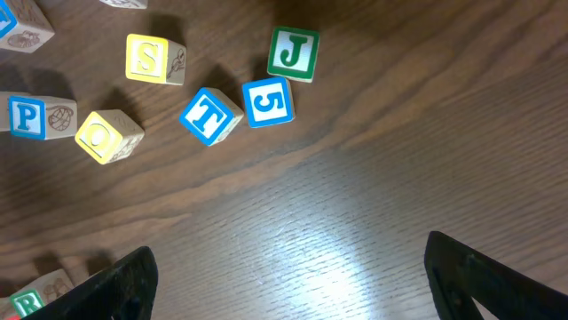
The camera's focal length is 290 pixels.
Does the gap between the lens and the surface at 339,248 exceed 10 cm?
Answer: yes
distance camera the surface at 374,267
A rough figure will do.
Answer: approximately 24 cm
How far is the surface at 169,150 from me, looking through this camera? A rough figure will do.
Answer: approximately 24 cm
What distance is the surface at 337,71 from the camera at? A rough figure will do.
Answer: approximately 21 cm
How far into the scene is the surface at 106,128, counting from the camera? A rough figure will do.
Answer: approximately 21 cm
